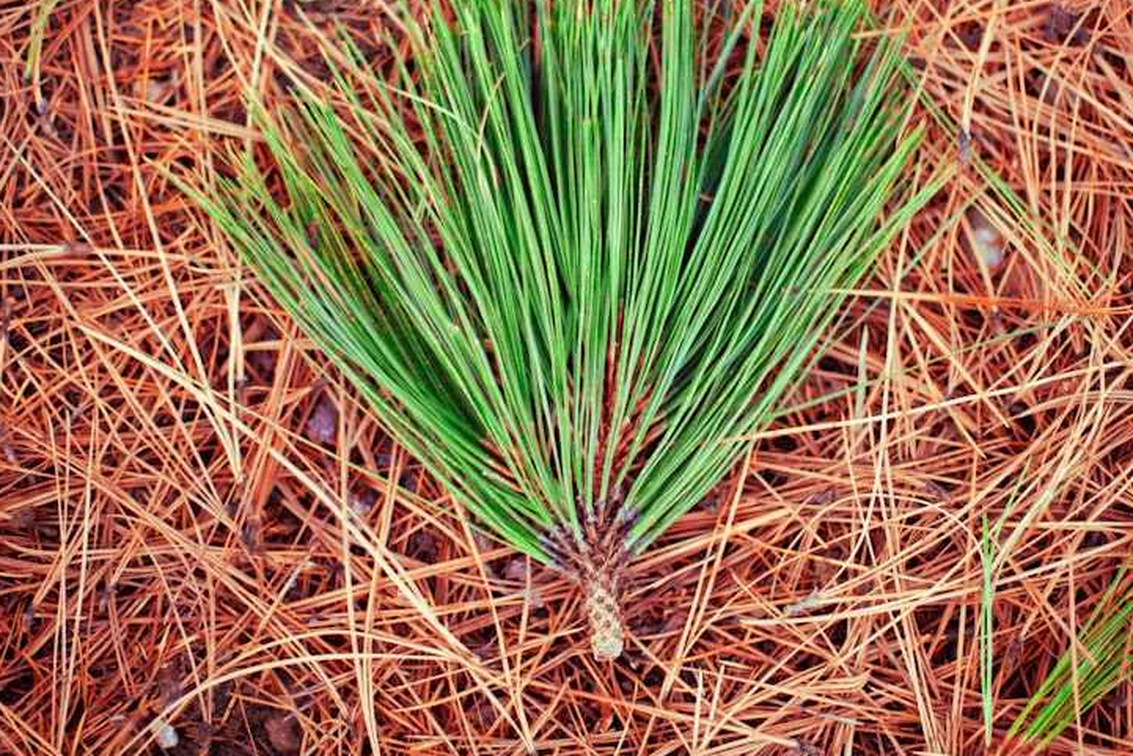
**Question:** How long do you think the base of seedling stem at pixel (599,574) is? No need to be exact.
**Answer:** 0.04 m

